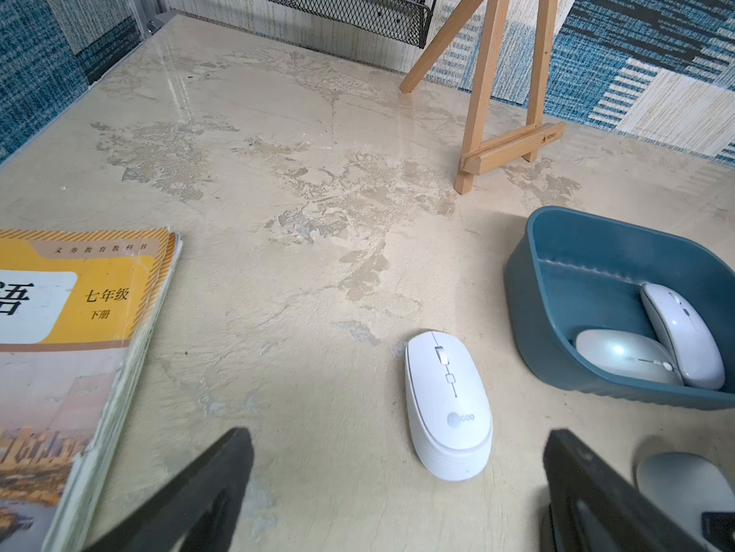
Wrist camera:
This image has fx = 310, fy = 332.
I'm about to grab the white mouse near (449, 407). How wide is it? 57 mm.
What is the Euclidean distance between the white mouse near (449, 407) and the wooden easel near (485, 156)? 244 mm.
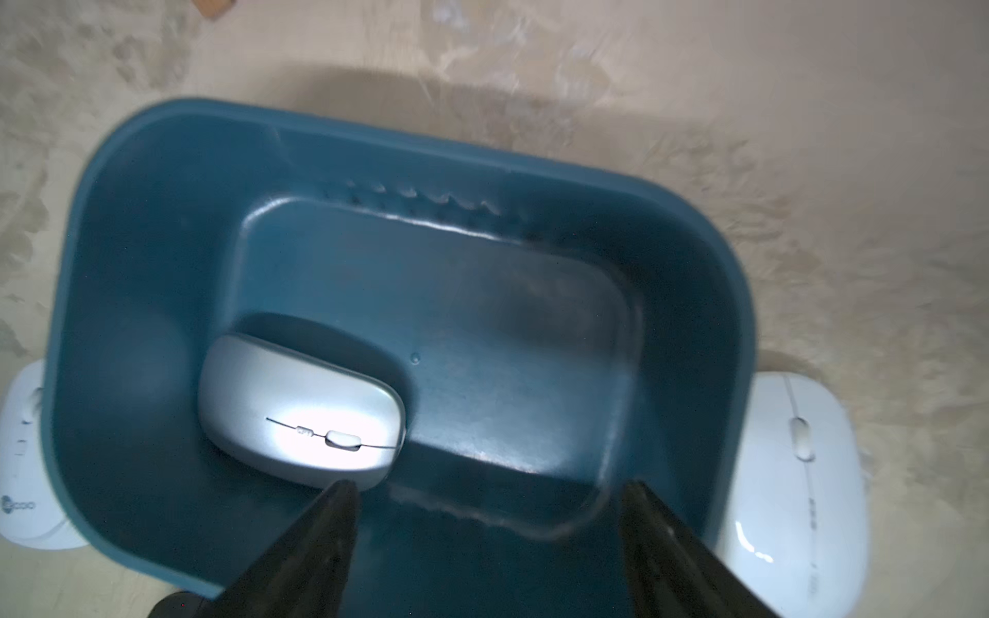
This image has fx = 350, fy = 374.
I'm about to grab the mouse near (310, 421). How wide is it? 57 mm.
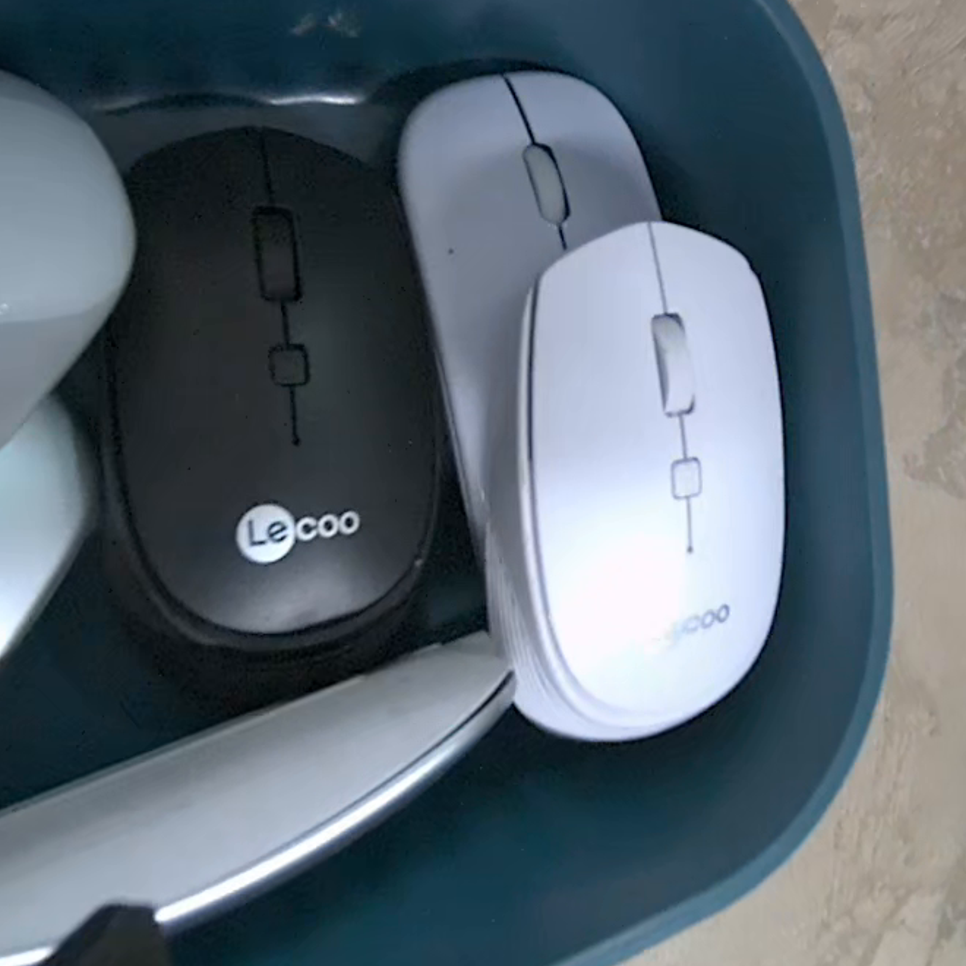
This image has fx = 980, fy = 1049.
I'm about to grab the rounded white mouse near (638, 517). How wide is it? 56 mm.
